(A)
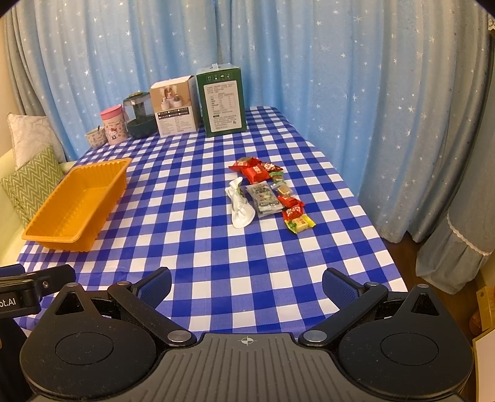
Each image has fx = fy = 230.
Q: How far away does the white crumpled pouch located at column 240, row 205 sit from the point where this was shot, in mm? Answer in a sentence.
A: It's 410mm away.
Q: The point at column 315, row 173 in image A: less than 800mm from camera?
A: Yes.
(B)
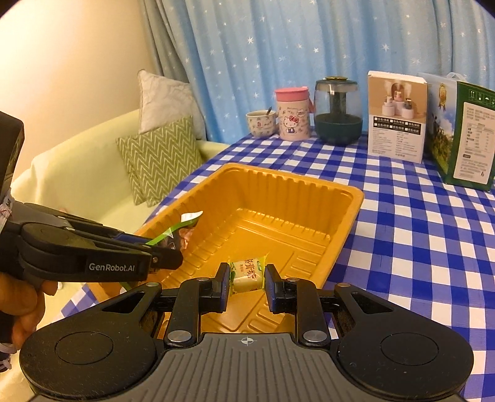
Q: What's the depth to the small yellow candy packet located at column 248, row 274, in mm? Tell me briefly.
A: Roughly 136mm.
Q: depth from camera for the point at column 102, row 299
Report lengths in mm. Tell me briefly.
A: Around 186mm.
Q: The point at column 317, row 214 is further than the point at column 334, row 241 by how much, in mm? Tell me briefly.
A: By about 94mm.
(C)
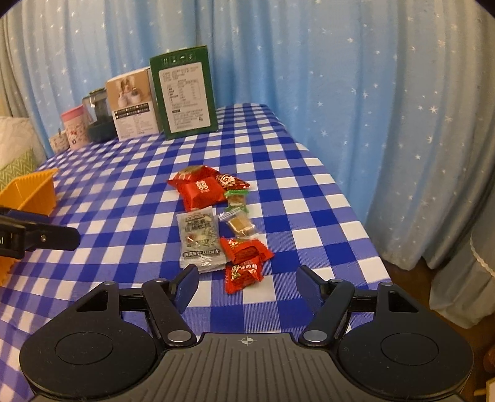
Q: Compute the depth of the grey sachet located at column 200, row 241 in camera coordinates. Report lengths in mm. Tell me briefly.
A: Looks like 221mm.
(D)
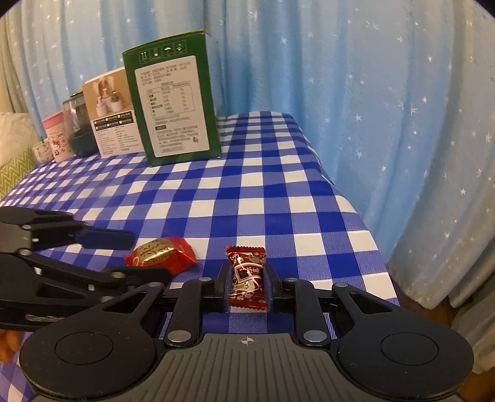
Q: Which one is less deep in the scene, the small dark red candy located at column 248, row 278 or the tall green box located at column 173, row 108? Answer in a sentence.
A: The small dark red candy is closest.
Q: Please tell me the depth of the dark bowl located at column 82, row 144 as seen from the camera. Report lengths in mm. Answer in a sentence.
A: Its depth is about 450mm.
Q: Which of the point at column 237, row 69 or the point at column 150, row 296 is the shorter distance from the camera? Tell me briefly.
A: the point at column 150, row 296
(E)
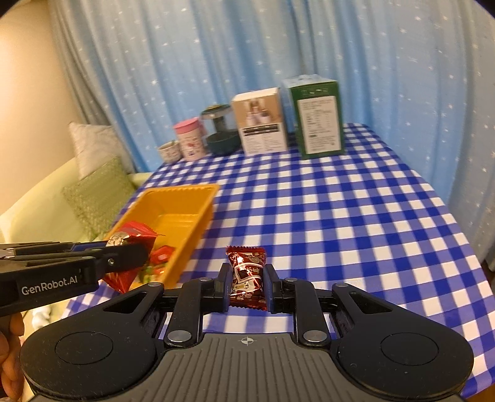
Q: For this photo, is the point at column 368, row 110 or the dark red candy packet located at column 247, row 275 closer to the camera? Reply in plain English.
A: The dark red candy packet located at column 247, row 275, I think.
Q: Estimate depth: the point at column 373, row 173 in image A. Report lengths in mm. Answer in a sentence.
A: The camera is 1073mm from the point at column 373, row 173 in image A.
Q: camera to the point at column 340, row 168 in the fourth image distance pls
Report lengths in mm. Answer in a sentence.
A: It's 655mm away.
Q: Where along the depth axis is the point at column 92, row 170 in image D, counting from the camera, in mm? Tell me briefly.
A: About 396mm from the camera.
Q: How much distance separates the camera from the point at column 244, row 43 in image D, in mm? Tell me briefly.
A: 461mm or so.
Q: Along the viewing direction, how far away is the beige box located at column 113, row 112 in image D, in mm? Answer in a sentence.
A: The depth is 376mm.
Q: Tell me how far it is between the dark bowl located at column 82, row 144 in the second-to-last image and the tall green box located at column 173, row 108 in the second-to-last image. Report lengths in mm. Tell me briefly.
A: 334mm
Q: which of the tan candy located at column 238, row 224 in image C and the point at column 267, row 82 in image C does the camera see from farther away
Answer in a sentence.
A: The point at column 267, row 82 in image C is farther.
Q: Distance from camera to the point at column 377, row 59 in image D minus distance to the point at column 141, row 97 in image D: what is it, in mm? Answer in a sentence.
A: It's 121mm deeper.
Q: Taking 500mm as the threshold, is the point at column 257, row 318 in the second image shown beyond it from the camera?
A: No.
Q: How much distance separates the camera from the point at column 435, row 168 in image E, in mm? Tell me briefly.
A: About 752mm from the camera.
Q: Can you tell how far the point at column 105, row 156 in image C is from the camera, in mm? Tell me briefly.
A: Approximately 488mm.
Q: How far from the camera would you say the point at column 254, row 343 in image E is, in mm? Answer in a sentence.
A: It's roughly 55mm from the lens.
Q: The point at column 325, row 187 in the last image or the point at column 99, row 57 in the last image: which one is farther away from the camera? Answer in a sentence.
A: It's the point at column 99, row 57 in the last image.
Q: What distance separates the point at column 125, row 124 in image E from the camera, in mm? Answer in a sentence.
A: That's 1260mm.
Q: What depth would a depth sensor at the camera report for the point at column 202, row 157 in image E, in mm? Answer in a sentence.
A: It's roughly 803mm from the lens.
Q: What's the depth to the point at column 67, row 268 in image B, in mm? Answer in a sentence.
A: That's 87mm.
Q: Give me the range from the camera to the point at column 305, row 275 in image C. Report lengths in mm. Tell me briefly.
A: About 108mm.
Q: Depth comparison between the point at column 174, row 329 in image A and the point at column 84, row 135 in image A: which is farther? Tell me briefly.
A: the point at column 84, row 135 in image A
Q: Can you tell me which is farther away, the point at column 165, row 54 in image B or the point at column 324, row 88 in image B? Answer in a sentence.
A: I think the point at column 165, row 54 in image B.
